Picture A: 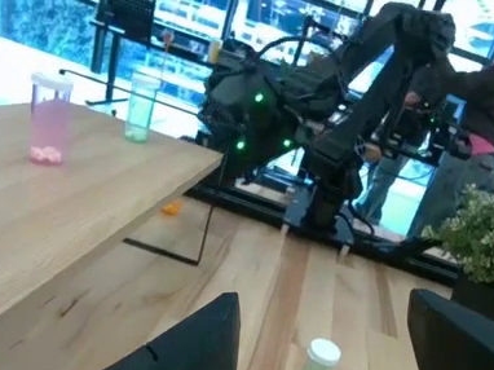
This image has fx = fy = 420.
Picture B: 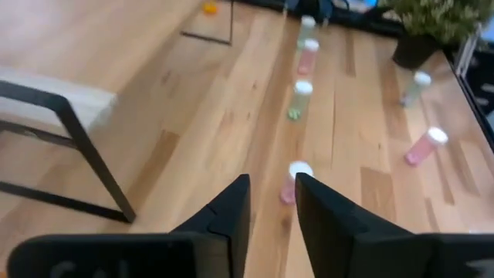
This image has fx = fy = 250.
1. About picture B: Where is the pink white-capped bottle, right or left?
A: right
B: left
A
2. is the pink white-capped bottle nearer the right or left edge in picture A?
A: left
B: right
A
